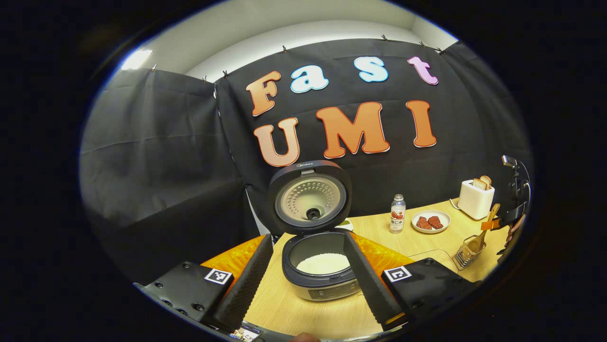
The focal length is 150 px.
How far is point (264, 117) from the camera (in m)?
0.91
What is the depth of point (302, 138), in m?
0.87
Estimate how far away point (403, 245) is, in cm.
45.3
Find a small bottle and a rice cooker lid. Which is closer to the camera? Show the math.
Small bottle: pixel (397, 210), depth ≈ 54.0 cm
Rice cooker lid: pixel (310, 184), depth ≈ 39.3 cm
Depths: 39.3 < 54.0
Closer: rice cooker lid
